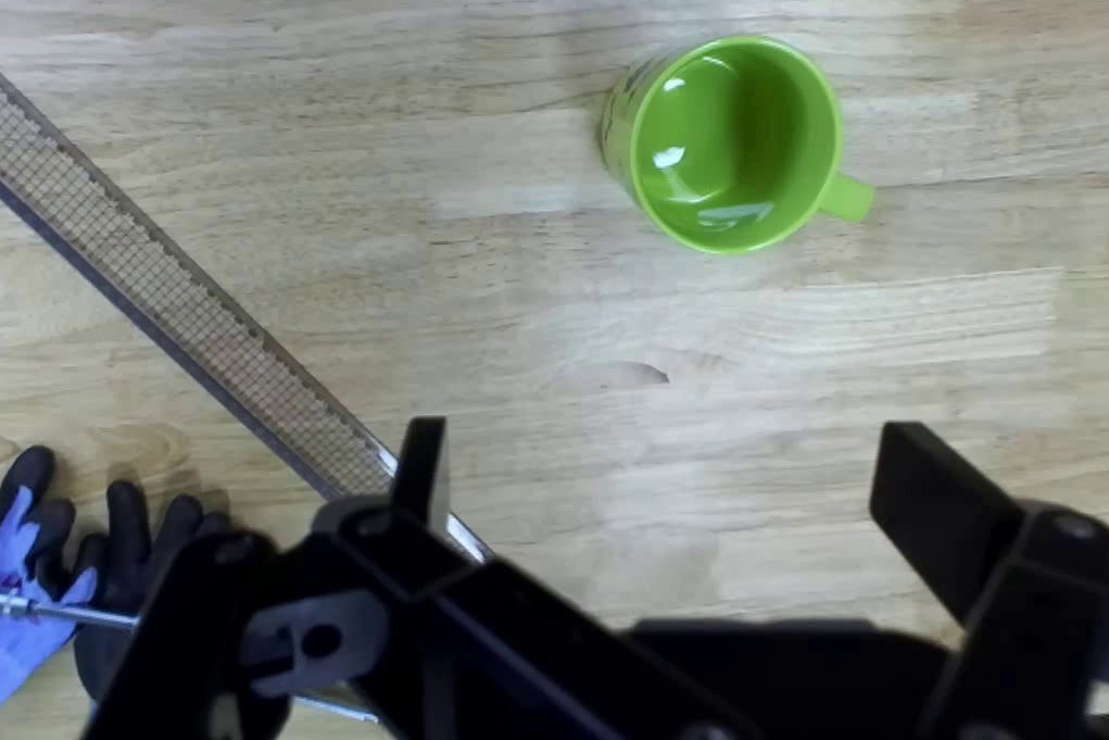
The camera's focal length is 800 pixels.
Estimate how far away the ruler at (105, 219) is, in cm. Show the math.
True size ≈ 4.8 cm
Endpoints: (67, 261), (127, 196)
Apparent size = √((127 − 67)² + (261 − 196)²) = 88 px
Depth = focal length × true size ÷ apparent size = 800 × 4.8 ÷ 88 = 43.6 cm
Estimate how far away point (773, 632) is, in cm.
9.6
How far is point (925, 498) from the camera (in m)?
0.140
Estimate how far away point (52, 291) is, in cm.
42.3
